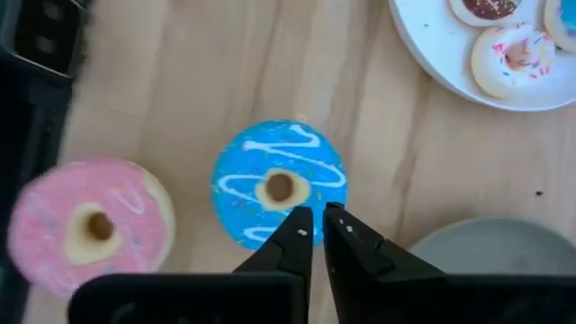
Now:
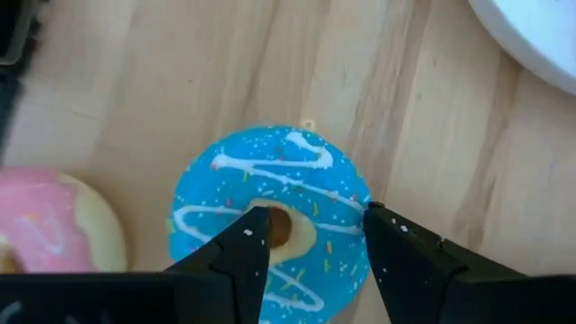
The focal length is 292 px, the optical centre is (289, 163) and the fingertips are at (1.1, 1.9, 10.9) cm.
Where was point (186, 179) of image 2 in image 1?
[225, 157]
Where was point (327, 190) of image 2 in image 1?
[317, 160]
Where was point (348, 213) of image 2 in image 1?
[330, 174]
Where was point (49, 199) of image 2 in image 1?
[126, 176]
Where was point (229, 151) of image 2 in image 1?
[255, 138]
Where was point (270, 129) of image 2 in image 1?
[278, 122]
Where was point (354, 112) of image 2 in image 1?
[329, 107]
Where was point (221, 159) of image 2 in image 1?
[250, 144]
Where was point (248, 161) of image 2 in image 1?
[267, 144]
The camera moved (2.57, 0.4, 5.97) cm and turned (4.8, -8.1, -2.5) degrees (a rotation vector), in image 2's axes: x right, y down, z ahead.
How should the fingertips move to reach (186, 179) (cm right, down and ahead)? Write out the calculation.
In image 1: (225, 157)
Lens distortion: small
With the camera's turn undone = (225, 157) rotated by (-4.8, 8.1, 2.5) degrees = (267, 180)
Parallax in x = 267 - 186 = 81 px
Pixels from centre = 267 - 289 = -22 px
Depth = (focal length × move right - pixels from centre × move ahead) / parallax = (292 × 2.57 - (-22) × 5.97) / 81 = (750.44 - (-131.34)) / 81 = 881.78 / 81 = 10.9 cm
Right of the camera = (x - centre x) × depth / focal length = (186 - 289) × 10.9 / 292 = -3.8 cm
Down from the camera = (y - centre y) × depth / focal length = (179 - 163) × 10.9 / 292 = 0.6 cm
Offset = (right, down, depth) - fingertips = (-3.8, 0.6, 10.9) - (1.1, 1.9, 10.9) = (-4.9, -1.3, 0.0) cm
Would closing now pinch that exact spot? maybe
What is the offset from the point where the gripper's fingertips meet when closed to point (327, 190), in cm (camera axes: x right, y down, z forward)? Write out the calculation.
In image 1: (317, 160)
Lens distortion: small
With the camera's turn undone = (317, 160) rotated by (-4.8, 8.1, 2.5) degrees = (359, 187)
Parallax in x = 359 - 327 = 32 px
Pixels from centre = 359 - 289 = 70 px
Depth = (focal length × move right - pixels from centre × move ahead) / parallax = (292 × 2.57 - 70 × 5.97) / 32 = (750.44 - 417.9) / 32 = 332.54 / 32 = 10.4 cm
Right of the camera = (x - centre x) × depth / focal length = (327 - 289) × 10.4 / 292 = 1.4 cm
Down from the camera = (y - centre y) × depth / focal length = (190 - 163) × 10.4 / 292 = 1.0 cm
Offset = (right, down, depth) - fingertips = (1.4, 1.0, 10.4) - (1.1, 1.9, 10.9) = (0.3, -0.9, -0.5) cm
Would closing now pinch that exact spot? maybe
